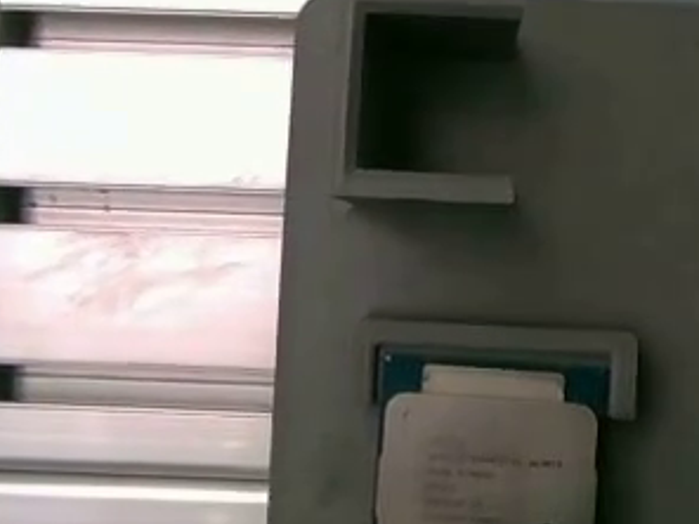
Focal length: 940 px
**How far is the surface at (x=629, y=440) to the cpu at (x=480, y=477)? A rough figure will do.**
approx. 4 cm

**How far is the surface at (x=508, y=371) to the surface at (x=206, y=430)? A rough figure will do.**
approx. 7 cm

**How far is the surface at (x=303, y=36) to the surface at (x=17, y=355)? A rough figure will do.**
approx. 10 cm

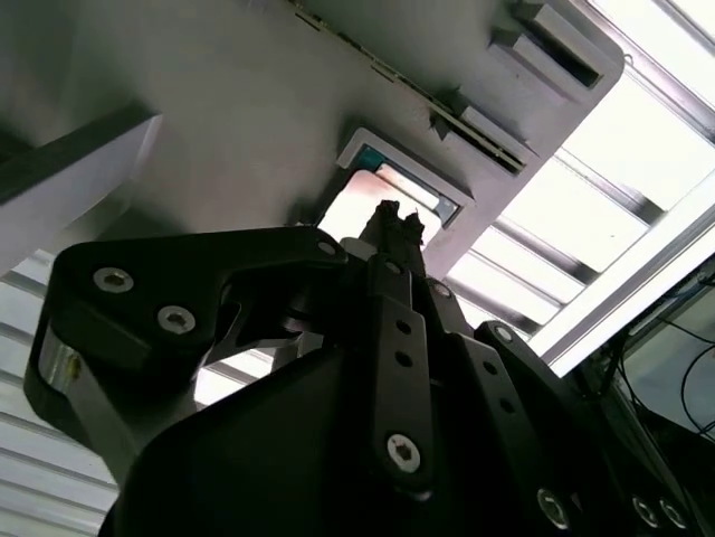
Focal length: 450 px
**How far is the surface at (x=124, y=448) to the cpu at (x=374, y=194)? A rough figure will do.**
approx. 13 cm

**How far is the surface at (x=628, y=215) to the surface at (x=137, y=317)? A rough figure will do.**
approx. 21 cm

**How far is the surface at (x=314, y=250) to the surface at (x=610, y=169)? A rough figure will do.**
approx. 15 cm

